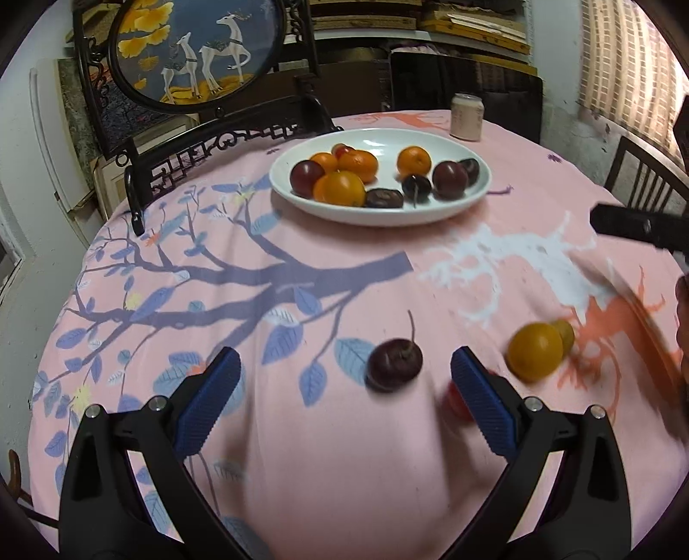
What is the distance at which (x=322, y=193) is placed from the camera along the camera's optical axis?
0.706 ft

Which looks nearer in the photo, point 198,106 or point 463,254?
point 463,254

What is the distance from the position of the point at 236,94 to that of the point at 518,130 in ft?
5.775

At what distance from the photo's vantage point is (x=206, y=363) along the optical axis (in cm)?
15.5

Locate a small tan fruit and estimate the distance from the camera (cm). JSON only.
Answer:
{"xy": [566, 336], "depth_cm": 12.2}

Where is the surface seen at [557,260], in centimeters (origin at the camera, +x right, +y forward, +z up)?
(20.4, 19.2, 1.2)

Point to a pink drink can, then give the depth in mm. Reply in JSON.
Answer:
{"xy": [466, 117], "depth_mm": 394}

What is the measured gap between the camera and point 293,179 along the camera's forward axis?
0.256 m

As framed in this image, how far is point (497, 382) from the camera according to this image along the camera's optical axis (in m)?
0.079

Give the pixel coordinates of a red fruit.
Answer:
(454, 399)

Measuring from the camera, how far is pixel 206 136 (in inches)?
13.80

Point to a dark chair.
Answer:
[646, 180]

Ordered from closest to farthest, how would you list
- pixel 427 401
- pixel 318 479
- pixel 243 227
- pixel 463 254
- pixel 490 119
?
pixel 318 479
pixel 427 401
pixel 463 254
pixel 243 227
pixel 490 119

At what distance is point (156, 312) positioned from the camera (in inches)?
7.48

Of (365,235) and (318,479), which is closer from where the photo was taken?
(318,479)

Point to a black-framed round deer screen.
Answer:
(194,51)

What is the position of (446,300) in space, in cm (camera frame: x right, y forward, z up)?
(7.3, 17.8, -2.0)

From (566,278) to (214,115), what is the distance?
0.516 m

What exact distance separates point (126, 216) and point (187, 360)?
0.361 m

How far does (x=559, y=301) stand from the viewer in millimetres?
163

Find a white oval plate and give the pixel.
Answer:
(474, 190)

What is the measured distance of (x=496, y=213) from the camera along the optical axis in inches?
9.77

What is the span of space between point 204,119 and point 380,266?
1.135m
